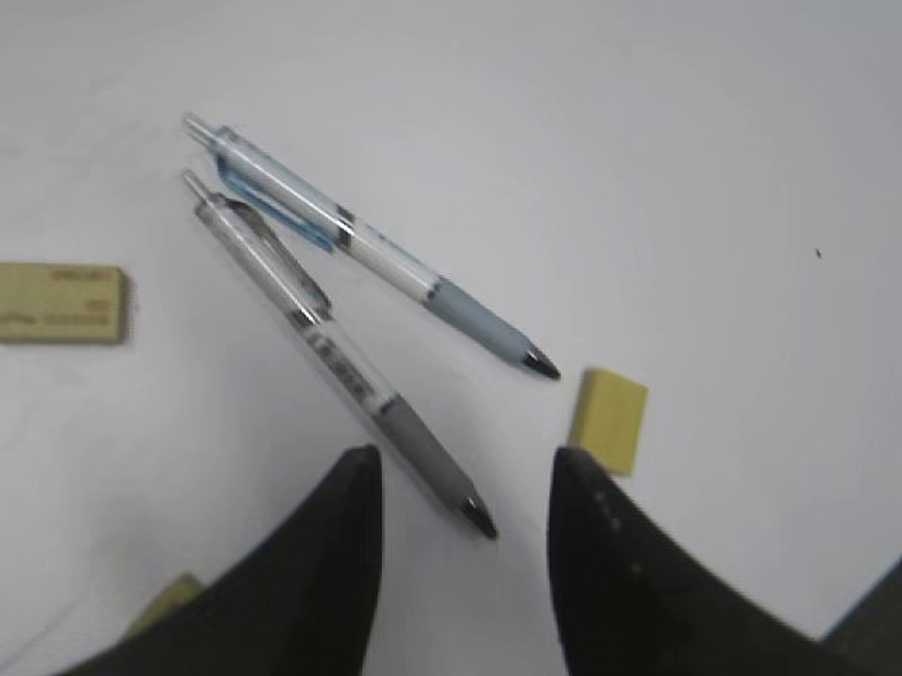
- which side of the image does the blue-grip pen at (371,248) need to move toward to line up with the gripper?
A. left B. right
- B. right
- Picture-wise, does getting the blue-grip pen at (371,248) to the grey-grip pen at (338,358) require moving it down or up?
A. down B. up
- A. down
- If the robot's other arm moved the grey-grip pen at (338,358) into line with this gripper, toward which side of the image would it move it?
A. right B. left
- A. right
